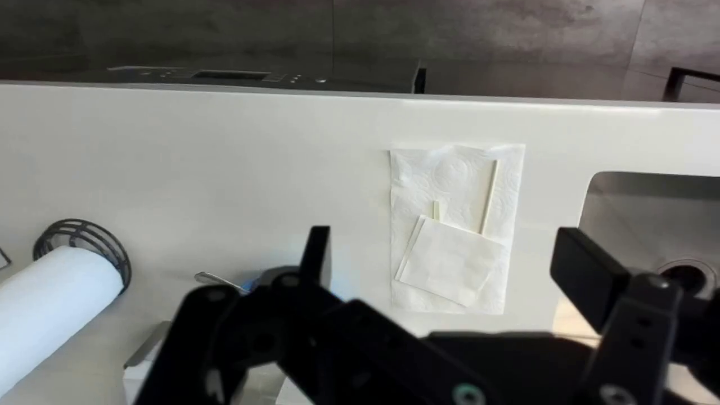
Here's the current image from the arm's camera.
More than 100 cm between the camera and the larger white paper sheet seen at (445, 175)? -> no
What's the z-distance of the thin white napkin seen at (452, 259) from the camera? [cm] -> 62.0
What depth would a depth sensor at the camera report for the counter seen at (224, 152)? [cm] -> 61.6
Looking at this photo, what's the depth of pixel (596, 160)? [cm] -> 53.9
